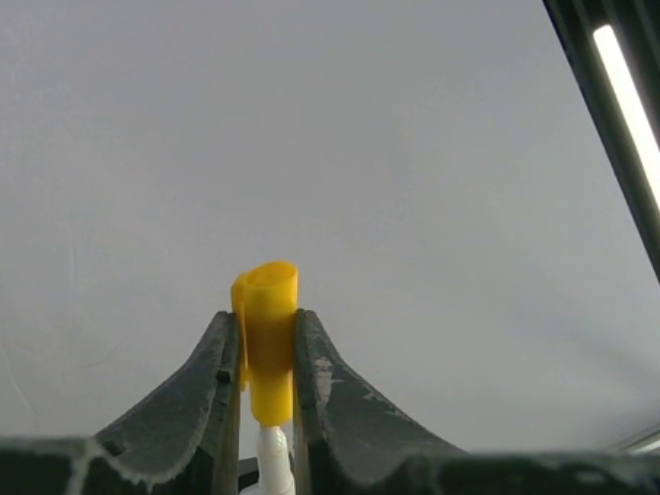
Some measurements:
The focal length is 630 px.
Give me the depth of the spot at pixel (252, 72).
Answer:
76.4 cm.
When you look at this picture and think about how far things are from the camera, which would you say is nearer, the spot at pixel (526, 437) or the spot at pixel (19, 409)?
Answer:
The spot at pixel (19, 409).
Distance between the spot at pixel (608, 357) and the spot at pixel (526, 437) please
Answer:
15.2 cm.
